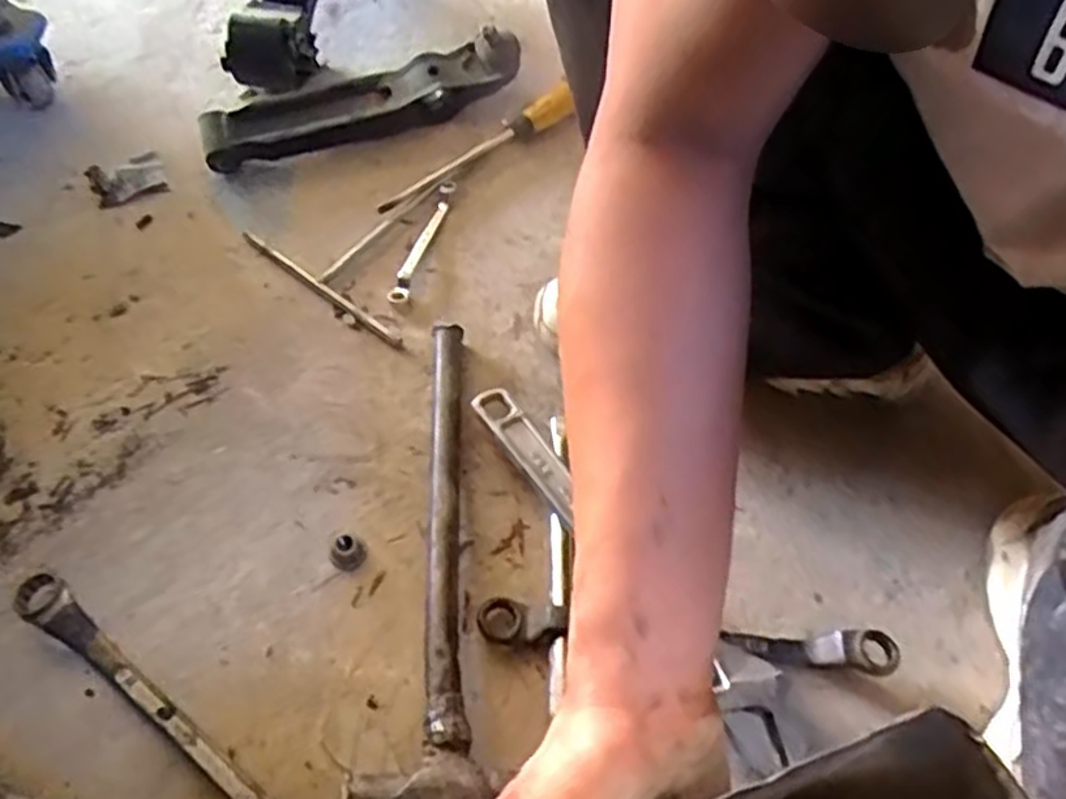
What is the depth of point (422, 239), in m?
0.710
